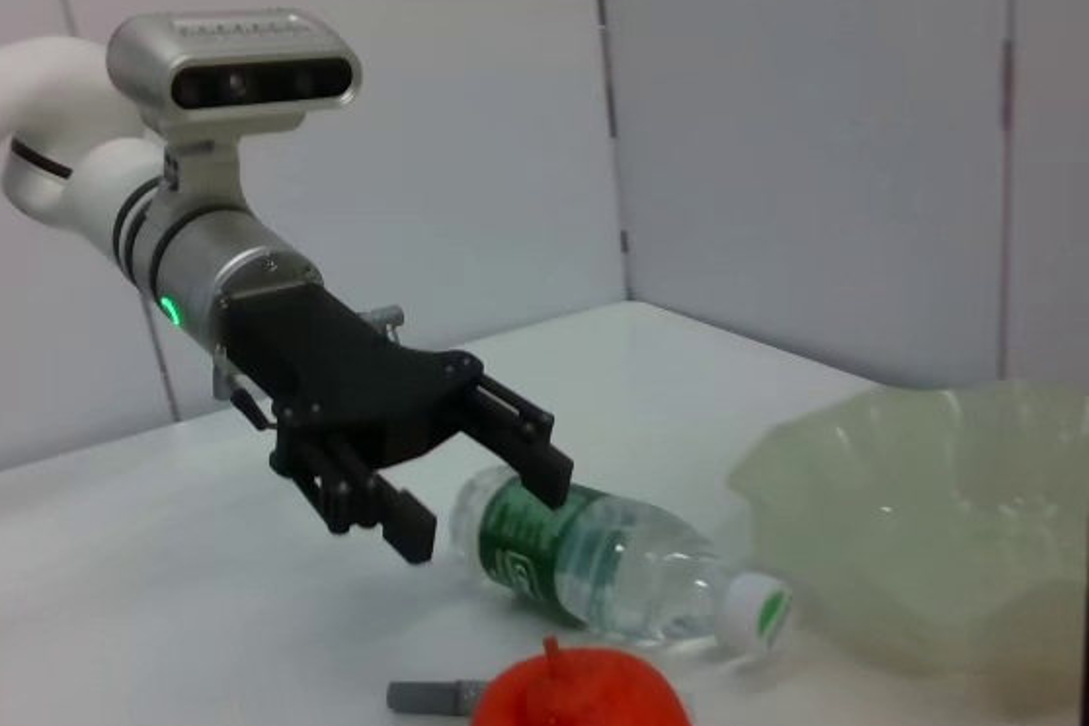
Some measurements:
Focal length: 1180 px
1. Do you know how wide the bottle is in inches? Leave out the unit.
2.4
